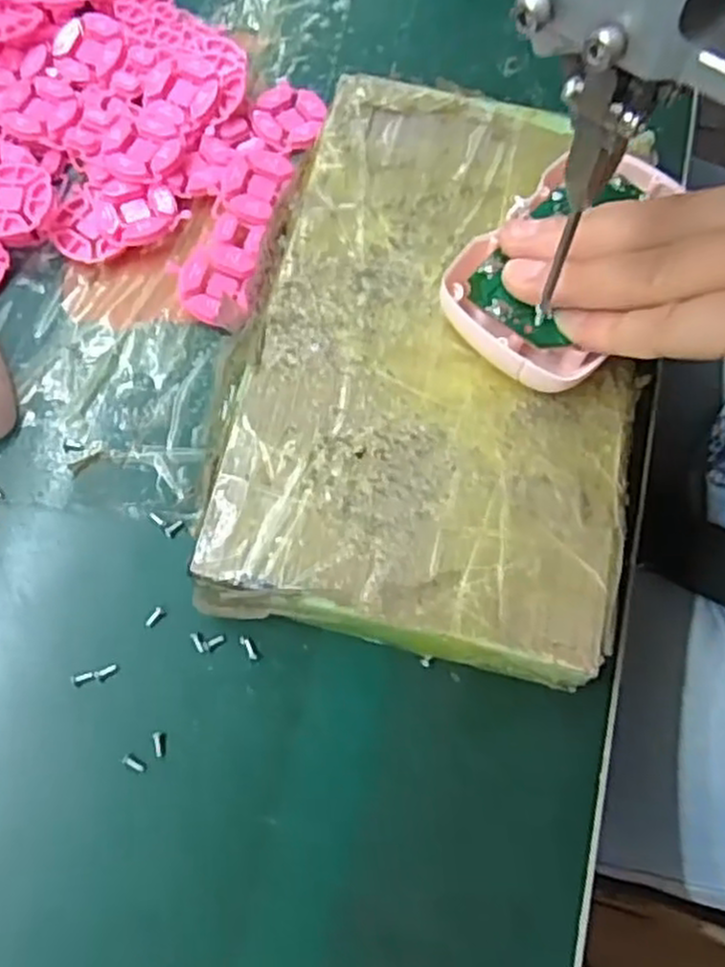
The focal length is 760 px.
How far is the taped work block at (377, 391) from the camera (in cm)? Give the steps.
Edges: (504, 102), (392, 645)
Actual size ≈ 18.8 cm
Size in the image = √((504 − 392)² + (645 − 102)²) = 554 px
Distance from the camera = focal length × actual size ÷ size in the image = 760 × 18.8 ÷ 554 = 25.8 cm
